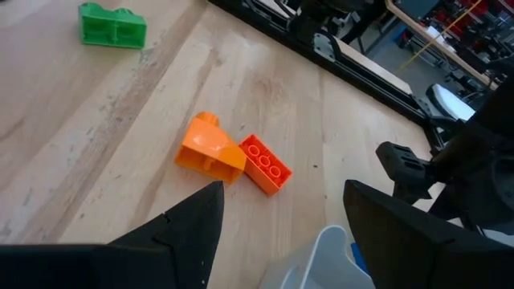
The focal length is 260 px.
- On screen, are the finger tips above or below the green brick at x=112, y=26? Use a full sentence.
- In the picture, the finger tips are below the green brick at x=112, y=26.
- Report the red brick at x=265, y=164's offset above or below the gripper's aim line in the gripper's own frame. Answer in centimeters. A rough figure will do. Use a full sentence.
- The gripper's vertical error to the red brick at x=265, y=164, expressed in its own frame, is 6 cm down.
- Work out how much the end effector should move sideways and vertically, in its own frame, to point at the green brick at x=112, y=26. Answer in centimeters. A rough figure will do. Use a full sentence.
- To center the green brick at x=112, y=26 on the tool axis, the gripper moves 17 cm left and 8 cm up.
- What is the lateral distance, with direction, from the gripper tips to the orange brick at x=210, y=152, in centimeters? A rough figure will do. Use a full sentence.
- The arm's lateral step to align the jaws with the orange brick at x=210, y=152 is 5 cm left.
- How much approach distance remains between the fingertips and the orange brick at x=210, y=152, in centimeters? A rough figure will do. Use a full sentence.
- The forward distance from the fingertips along the gripper's axis to the orange brick at x=210, y=152 is 13 cm.
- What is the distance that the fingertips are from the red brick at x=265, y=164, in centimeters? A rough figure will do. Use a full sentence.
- Measured at the fingertips, my distance to the red brick at x=265, y=164 is 18 cm.
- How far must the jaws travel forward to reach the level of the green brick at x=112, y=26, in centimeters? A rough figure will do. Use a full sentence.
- Ignoring sideways offset, the green brick at x=112, y=26 is ahead of the fingertips along the gripper's axis by 21 cm.
